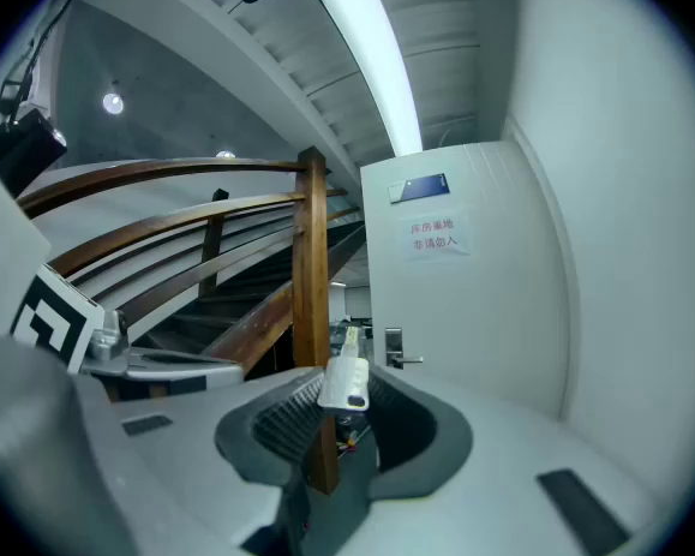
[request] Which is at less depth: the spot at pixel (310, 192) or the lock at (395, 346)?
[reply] lock at (395, 346)
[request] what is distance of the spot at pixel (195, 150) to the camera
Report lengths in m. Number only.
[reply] 1.402
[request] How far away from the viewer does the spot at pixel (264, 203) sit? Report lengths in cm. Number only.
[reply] 73.4
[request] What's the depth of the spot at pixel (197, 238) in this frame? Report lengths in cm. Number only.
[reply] 157.6
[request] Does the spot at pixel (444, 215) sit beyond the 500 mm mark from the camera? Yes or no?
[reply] Yes
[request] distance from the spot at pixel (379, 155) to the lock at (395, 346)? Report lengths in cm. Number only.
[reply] 155.1
